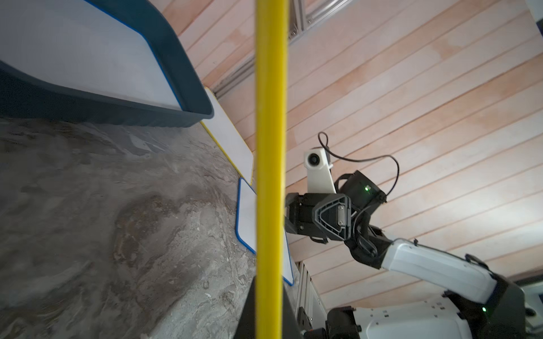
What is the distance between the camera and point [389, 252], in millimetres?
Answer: approx. 352mm
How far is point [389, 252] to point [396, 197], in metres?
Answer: approx. 0.398m
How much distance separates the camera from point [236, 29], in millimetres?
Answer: approx. 561mm
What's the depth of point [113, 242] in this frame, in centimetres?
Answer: approx. 21.1cm
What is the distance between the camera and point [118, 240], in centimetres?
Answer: approx. 21.6cm
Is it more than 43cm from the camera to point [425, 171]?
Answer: yes
